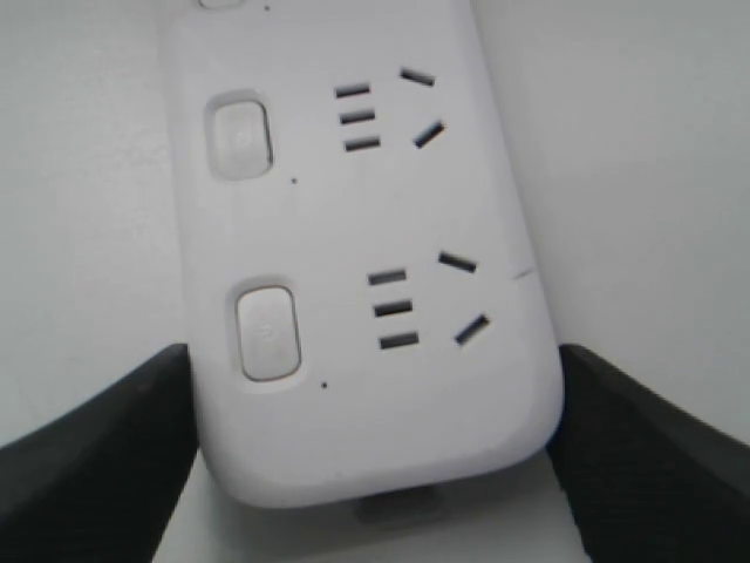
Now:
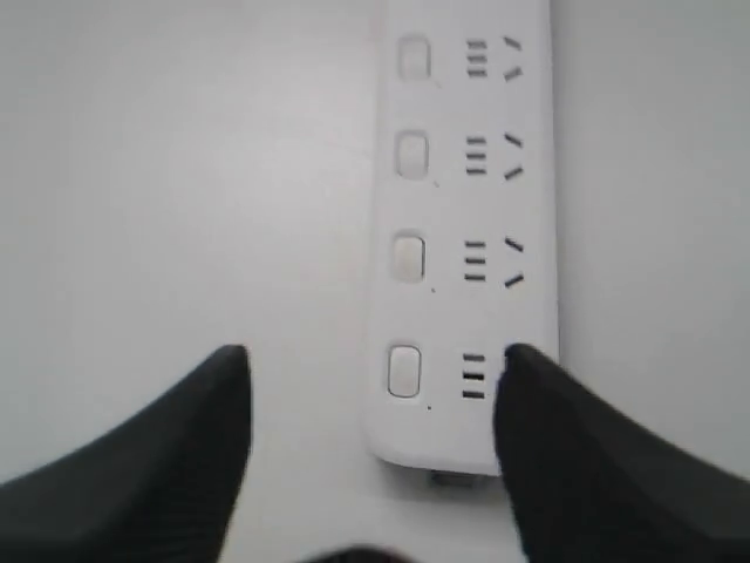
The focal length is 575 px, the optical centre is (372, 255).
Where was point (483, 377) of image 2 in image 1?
[410, 306]
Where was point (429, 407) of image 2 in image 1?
[325, 384]
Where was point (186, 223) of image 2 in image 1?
out of view
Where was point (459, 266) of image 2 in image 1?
[329, 129]
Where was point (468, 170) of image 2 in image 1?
out of view
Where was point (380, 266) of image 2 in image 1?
[190, 161]
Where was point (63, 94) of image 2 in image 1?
out of view
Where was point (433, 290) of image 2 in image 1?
[291, 179]
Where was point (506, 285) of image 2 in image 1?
[416, 141]
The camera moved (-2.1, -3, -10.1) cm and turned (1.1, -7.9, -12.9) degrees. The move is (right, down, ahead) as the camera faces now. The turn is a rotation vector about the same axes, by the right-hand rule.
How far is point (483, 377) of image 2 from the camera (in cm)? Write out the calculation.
In image 1: (410, 306)
Lens distortion: small
Without the rotation = (410, 306) rotated by (-1.1, 7.9, 12.9) degrees = (476, 334)
Shift in y = 334 - 377 = -43 px
Pixels from centre = 334 - 255 = 79 px
Depth = (focal length * move down - pixels from centre * move ahead) / shift = (575 * (-3) - 79 * (-10.1)) / (-43) = (-1725 - (-797.9)) / (-43) = -927.1 / (-43) = 21.6 cm
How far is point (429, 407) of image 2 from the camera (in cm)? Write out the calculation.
In image 1: (325, 384)
Lens distortion: small
Without the rotation = (325, 384) rotated by (-1.1, 7.9, 12.9) degrees = (375, 390)
Shift in x = 375 - 429 = -54 px
Pixels from centre = 375 - 372 = 3 px
Depth = (focal length * move right - pixels from centre * move ahead) / shift = (575 * (-2.1) - 3 * (-10.1)) / (-54) = (-1207.5 - (-30.3)) / (-54) = -1177.2 / (-54) = 21.8 cm
